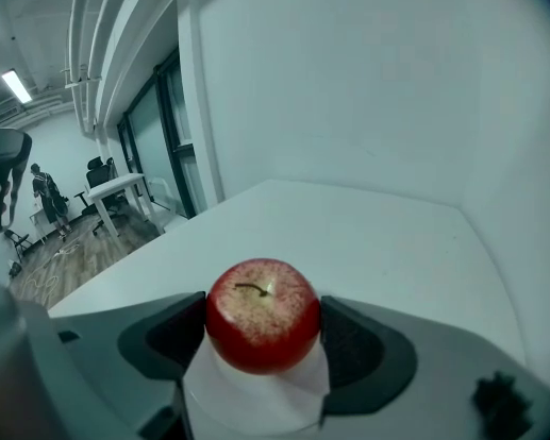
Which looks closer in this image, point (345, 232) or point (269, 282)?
point (269, 282)

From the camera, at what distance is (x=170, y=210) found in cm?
206.8

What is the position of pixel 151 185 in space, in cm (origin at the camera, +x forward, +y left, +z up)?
(224.3, 208.6, 58.3)

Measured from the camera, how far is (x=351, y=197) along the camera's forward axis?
0.387m

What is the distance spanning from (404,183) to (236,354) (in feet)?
1.649

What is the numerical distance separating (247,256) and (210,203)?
0.689 m

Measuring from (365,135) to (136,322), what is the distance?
50.6 cm

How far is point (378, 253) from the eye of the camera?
0.216 metres

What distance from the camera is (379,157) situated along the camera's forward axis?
1.224 ft

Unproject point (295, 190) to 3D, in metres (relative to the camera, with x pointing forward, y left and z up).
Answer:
(0.455, -0.059, 0.084)

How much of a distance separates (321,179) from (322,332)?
0.477 meters

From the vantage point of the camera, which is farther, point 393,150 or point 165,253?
point 393,150

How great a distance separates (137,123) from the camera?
1.681 m

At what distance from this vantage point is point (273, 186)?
0.504m

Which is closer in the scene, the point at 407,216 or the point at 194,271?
the point at 194,271

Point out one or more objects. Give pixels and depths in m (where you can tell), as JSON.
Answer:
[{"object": "plate", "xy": [255, 398]}, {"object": "apple", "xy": [263, 311], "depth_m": 0.068}]

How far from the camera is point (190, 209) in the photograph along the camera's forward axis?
1.679m

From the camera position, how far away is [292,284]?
81 millimetres
